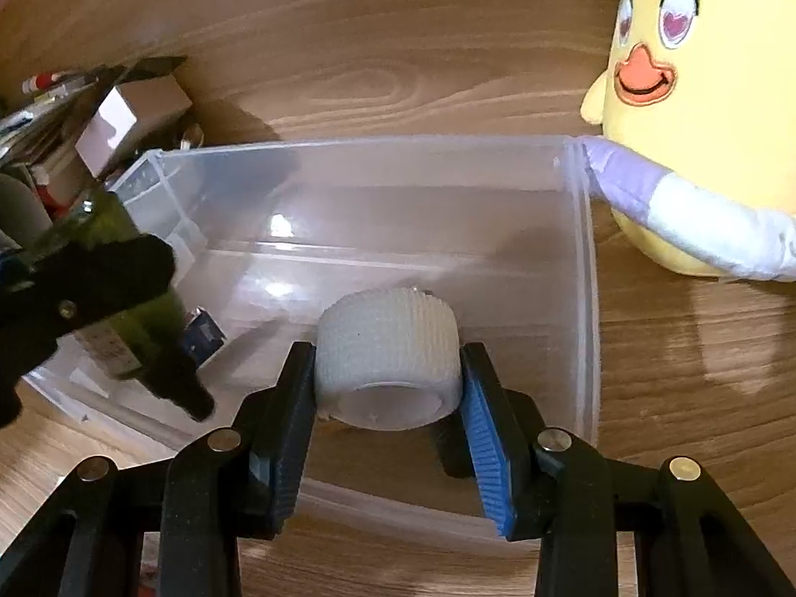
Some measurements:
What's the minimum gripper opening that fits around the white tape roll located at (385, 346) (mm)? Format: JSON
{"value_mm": 36}
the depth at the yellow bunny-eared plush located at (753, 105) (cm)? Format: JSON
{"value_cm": 11.4}
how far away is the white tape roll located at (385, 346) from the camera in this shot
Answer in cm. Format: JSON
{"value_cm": 10.2}
